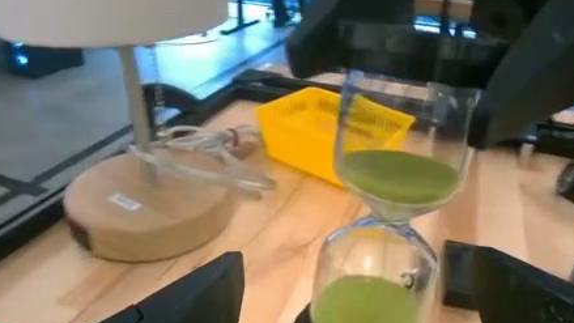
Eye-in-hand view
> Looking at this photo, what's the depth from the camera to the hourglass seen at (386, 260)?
About 4.2 inches.
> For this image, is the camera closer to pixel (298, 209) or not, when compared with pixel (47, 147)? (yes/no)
yes
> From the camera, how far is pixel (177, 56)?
I'd say 154.8 inches.
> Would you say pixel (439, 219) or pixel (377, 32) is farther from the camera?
Farther: pixel (439, 219)
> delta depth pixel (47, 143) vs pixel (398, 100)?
by 94.0 inches
